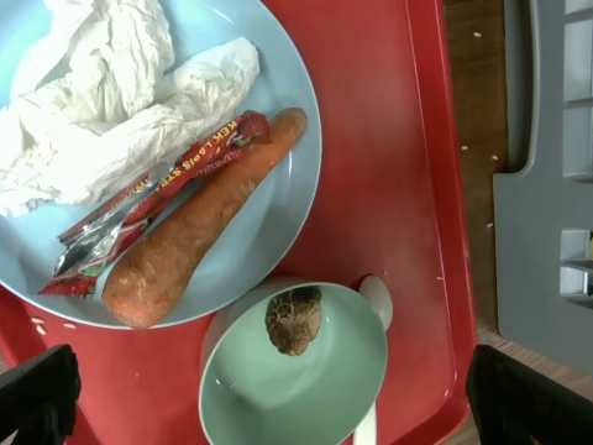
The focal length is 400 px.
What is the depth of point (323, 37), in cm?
23.7
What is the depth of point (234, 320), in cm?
20.6
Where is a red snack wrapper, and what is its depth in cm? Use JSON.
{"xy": [224, 147], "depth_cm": 17.3}
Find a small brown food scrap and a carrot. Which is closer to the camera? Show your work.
Small brown food scrap: at (293, 317), depth ≈ 23.7 cm
Carrot: at (150, 276), depth ≈ 18.8 cm
Compare the depths: 18.8 < 23.7
Closer to the camera: carrot
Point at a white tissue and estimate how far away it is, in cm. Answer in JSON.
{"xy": [87, 129], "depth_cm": 16.0}
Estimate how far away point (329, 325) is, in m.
0.28
